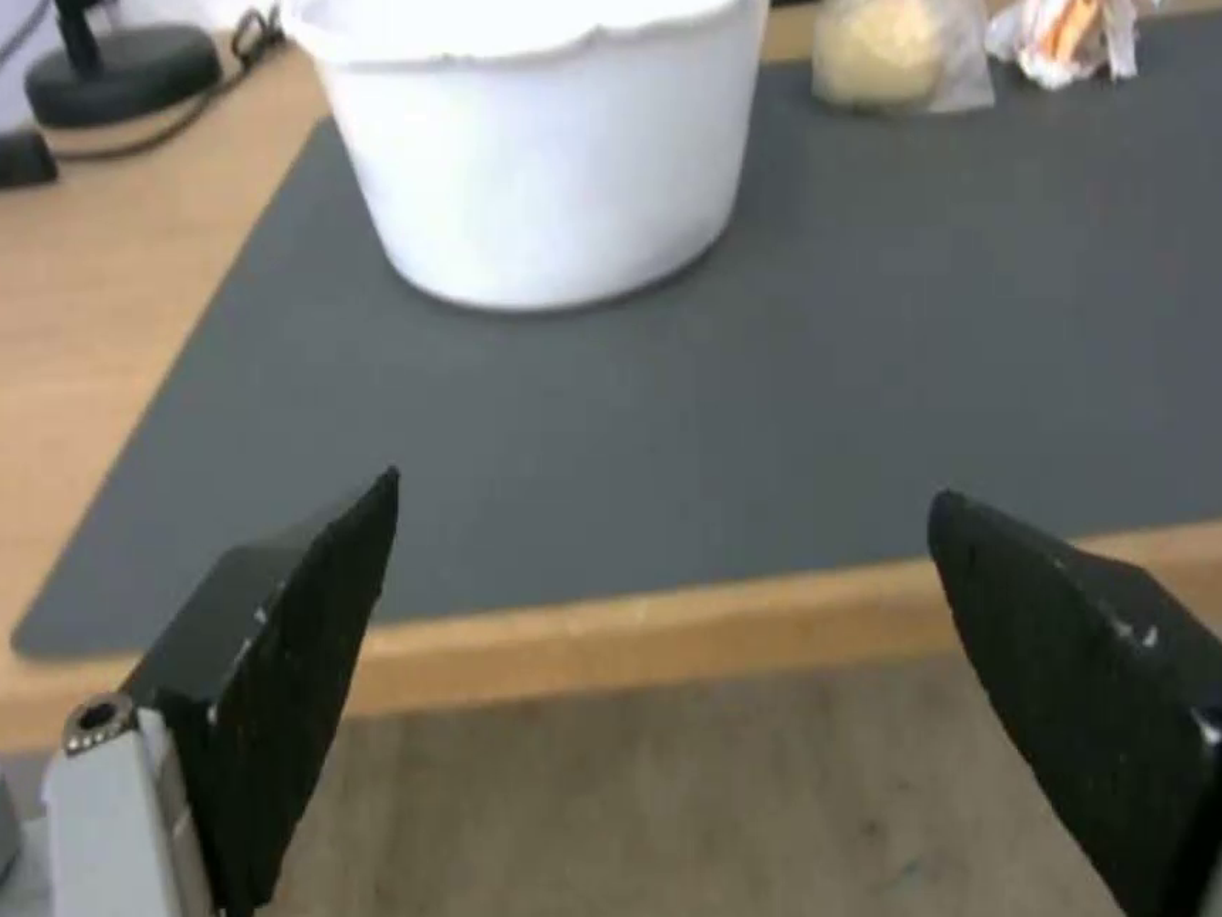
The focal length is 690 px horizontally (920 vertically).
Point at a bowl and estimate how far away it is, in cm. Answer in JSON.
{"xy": [540, 142], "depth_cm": 26.2}
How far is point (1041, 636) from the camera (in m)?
0.10
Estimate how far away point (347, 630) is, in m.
0.11
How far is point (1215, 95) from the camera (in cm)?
40.9
